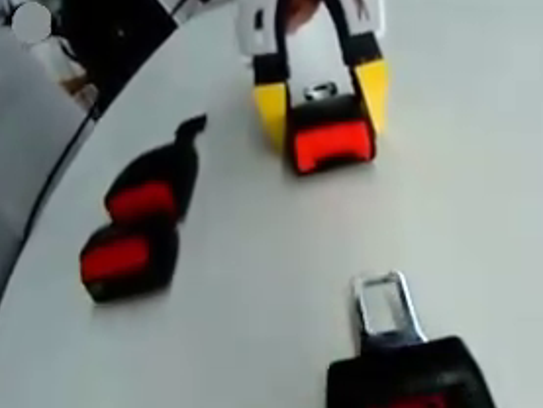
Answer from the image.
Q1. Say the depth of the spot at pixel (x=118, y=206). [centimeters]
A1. 23.8 cm

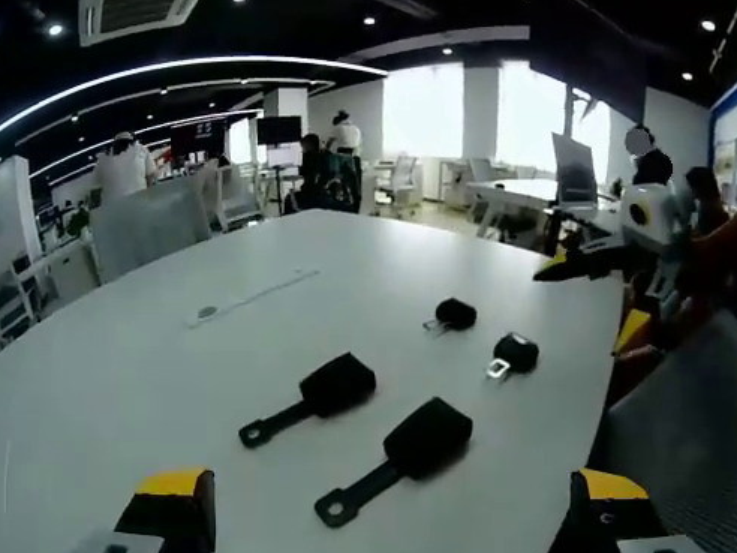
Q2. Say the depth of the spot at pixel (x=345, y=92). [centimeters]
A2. 562.0 cm

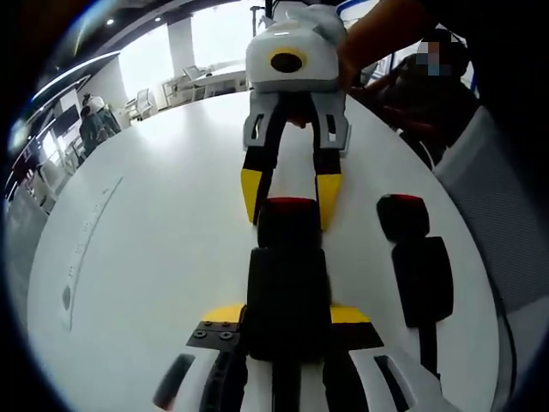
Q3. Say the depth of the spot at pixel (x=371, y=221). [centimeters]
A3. 17.0 cm

